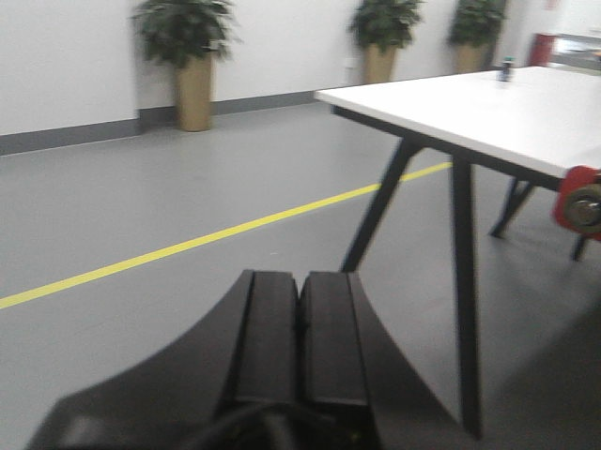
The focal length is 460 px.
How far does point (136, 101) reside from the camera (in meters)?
3.019

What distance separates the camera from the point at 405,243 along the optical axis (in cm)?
199.0

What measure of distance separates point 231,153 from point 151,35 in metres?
0.873

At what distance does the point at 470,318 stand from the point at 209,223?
50.90 inches

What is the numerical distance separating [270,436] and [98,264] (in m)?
1.760

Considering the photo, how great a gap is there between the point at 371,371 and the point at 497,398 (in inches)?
53.03

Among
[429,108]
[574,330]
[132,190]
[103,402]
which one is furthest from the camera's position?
[132,190]

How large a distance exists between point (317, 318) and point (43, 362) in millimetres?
1397

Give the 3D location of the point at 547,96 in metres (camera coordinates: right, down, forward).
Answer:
(0.662, -0.280, 1.211)

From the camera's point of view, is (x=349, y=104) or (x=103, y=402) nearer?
(x=103, y=402)

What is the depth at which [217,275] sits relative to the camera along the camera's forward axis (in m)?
1.663

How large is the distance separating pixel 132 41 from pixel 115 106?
0.426 m

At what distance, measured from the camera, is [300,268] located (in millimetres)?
1714

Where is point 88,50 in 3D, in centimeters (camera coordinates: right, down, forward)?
(-116.2, -88.5, 268.2)

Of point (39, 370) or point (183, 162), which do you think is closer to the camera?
point (39, 370)

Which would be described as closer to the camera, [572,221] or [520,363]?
[572,221]

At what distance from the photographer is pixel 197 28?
2886mm

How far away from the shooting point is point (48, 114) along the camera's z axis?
2650mm

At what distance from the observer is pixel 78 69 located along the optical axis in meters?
2.681

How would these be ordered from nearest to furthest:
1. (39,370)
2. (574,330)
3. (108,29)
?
(39,370), (574,330), (108,29)

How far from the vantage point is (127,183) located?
239.4 cm

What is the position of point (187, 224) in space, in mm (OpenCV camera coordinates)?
(-448, 89, 2004)

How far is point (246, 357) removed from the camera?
9.1cm
